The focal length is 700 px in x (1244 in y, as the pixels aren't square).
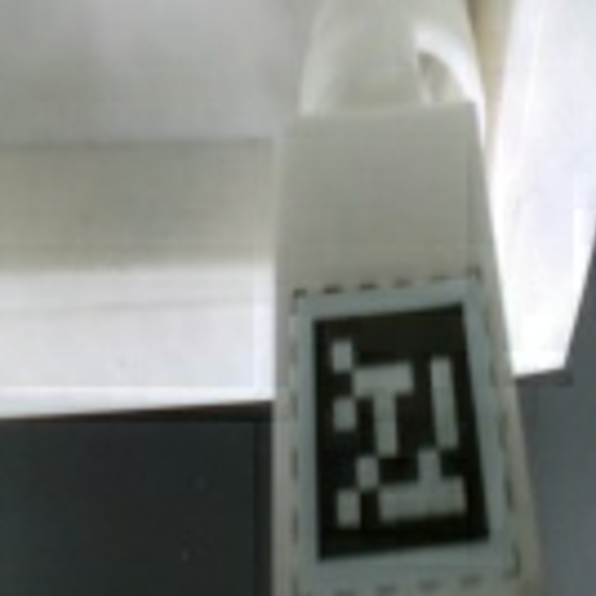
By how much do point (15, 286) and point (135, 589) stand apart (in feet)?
0.398

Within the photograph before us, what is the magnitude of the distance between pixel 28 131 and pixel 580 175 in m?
0.128

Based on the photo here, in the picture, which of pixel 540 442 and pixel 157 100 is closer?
pixel 157 100

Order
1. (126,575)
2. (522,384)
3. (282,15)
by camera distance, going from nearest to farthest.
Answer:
(282,15) < (522,384) < (126,575)

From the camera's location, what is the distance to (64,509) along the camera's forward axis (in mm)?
245

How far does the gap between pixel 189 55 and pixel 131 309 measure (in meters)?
0.036

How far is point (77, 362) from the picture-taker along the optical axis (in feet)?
0.563

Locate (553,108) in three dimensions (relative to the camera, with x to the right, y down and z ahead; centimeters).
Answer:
(5.3, -2.2, 14.3)

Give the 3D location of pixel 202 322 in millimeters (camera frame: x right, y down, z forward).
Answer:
(-22, 3, 168)

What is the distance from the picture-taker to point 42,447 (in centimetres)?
23.2

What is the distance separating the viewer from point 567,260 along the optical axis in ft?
0.529

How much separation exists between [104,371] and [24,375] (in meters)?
0.018

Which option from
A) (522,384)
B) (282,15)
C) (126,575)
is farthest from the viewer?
(126,575)

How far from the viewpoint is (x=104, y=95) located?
0.564 feet

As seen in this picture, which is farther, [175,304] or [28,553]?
[28,553]

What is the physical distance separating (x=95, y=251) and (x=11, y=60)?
0.102 ft

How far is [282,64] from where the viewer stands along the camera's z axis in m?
0.169

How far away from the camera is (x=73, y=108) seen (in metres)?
0.173

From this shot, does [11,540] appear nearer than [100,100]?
No

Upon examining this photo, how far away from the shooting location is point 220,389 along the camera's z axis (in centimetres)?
17.7

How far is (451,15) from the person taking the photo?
5.52 inches

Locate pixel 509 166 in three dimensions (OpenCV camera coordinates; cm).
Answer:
(4.6, -1.6, 14.9)
